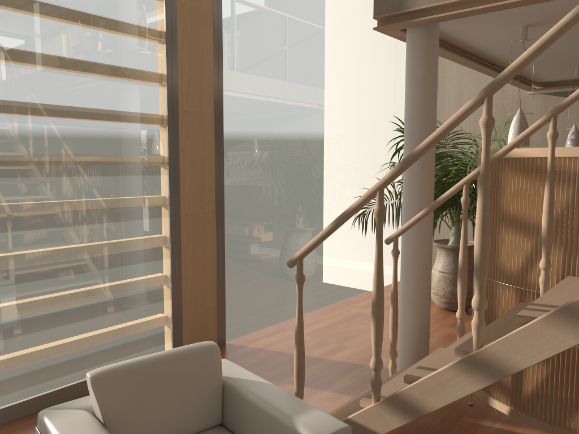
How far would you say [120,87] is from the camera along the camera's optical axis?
11.3ft

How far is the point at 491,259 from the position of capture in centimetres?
301

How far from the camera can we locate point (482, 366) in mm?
1797

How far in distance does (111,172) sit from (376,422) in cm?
237

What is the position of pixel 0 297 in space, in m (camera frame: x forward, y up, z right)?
(2.94, -0.47, -1.69)

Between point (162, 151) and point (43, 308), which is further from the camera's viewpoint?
point (162, 151)

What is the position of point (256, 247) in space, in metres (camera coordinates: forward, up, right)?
(4.59, -0.28, -0.30)

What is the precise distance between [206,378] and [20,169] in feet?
5.78

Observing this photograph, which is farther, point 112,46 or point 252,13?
point 252,13

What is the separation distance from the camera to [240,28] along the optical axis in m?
4.26

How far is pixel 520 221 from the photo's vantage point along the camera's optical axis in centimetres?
280

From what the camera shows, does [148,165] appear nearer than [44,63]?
No

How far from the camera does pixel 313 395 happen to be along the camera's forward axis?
11.1ft

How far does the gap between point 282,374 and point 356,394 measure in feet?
1.97

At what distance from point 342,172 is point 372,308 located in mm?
3610

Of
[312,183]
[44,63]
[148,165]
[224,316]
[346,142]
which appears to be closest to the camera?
[44,63]

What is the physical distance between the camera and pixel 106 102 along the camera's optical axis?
336 cm

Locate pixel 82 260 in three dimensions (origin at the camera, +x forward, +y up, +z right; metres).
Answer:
(3.31, -0.29, -1.37)

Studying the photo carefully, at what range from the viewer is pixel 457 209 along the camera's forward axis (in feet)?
17.4

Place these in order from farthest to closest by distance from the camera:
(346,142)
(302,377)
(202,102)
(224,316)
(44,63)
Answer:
(346,142) → (224,316) → (202,102) → (44,63) → (302,377)

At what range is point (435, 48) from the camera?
10.3 ft

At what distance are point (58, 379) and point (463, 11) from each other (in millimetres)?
3331

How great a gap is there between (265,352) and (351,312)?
1.42 metres
